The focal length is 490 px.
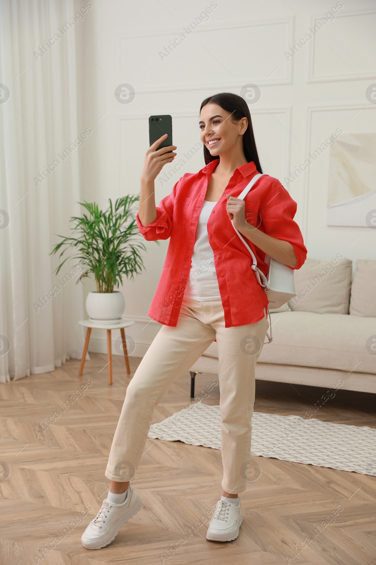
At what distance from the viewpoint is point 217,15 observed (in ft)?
13.0

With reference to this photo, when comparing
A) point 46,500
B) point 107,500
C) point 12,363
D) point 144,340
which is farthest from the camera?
point 144,340

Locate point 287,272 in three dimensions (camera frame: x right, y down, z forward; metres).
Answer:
(0.32, -0.03, 1.57)

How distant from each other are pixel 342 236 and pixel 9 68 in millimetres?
2744

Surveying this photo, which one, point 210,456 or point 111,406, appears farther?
point 111,406

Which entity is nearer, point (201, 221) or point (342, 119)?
point (201, 221)

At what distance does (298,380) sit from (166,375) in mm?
1695

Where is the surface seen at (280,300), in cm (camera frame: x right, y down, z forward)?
(30, 6, 160)

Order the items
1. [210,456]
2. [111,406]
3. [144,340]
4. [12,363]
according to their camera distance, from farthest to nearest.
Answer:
1. [144,340]
2. [12,363]
3. [111,406]
4. [210,456]

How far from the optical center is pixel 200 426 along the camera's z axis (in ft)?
9.05

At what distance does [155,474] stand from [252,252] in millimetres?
1179

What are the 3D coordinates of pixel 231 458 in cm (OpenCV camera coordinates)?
(14, 59, 165)

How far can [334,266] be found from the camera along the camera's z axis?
3.61 metres

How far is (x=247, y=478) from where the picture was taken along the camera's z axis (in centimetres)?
204

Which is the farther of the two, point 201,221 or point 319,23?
point 319,23

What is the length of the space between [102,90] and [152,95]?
0.49m

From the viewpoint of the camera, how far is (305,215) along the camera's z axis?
392cm

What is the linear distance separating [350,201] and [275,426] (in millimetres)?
1887

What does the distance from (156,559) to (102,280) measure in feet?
7.93

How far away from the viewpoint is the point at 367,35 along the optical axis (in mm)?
3598

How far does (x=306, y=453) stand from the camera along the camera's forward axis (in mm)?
2432

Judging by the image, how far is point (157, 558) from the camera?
5.16 feet

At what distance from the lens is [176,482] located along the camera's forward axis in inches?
82.7
